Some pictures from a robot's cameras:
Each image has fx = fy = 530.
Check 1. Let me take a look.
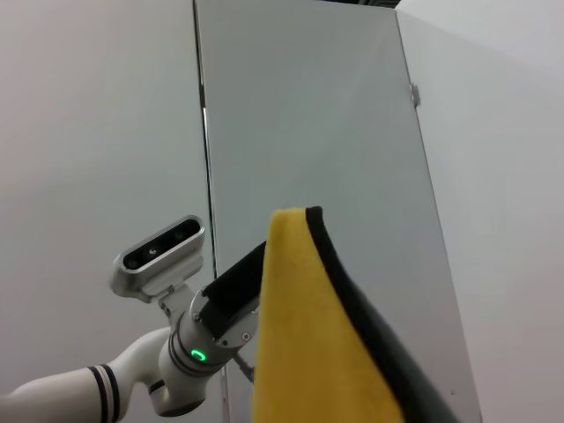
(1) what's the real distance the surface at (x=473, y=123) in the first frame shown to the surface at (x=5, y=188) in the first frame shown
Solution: 724 mm
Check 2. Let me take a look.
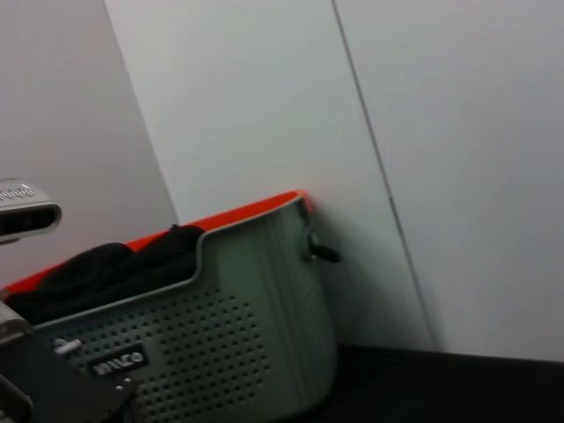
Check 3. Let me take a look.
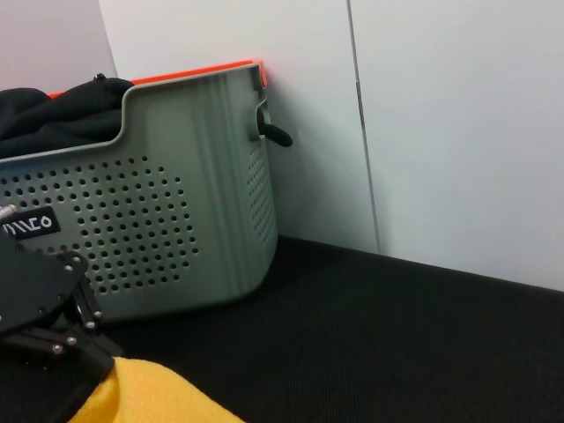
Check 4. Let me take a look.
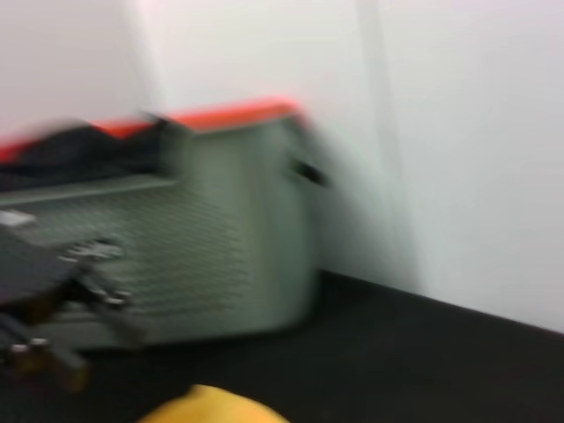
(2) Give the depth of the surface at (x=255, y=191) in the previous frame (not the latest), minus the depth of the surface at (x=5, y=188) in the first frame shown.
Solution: -318 mm
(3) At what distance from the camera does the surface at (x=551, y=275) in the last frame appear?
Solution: 453 mm
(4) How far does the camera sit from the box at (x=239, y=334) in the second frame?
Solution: 475 mm
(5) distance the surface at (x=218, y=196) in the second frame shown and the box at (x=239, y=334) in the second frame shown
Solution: 328 mm
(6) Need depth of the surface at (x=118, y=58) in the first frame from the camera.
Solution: 902 mm
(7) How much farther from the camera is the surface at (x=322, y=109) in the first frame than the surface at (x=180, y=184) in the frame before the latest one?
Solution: 548 mm
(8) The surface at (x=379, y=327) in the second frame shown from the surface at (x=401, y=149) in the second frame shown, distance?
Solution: 213 mm
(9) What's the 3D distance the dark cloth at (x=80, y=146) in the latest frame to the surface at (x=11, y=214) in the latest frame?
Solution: 88 mm
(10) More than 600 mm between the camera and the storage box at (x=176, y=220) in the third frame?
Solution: no
